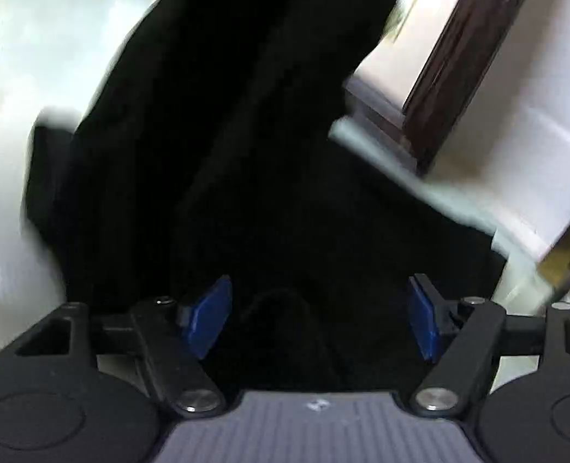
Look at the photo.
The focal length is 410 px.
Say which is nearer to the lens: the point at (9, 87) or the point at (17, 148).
the point at (17, 148)

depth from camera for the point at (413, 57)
0.318m

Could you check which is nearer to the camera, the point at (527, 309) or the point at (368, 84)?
the point at (527, 309)

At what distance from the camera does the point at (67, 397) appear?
0.056m

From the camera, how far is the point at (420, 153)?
0.324m

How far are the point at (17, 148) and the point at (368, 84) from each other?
0.349m

